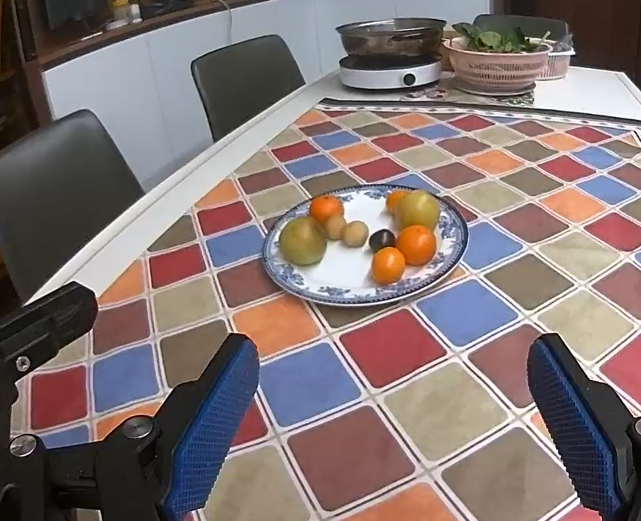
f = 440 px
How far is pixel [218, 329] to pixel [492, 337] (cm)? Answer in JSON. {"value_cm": 24.5}
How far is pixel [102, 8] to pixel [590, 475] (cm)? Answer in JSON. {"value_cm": 174.9}
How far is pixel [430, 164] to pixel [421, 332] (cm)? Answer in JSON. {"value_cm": 32.8}
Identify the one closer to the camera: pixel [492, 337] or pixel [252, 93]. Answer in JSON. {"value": "pixel [492, 337]"}
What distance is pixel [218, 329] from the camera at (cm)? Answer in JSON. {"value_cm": 40.3}
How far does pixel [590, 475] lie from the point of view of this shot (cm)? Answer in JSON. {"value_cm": 6.7}
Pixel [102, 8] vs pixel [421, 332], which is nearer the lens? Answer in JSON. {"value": "pixel [421, 332]"}
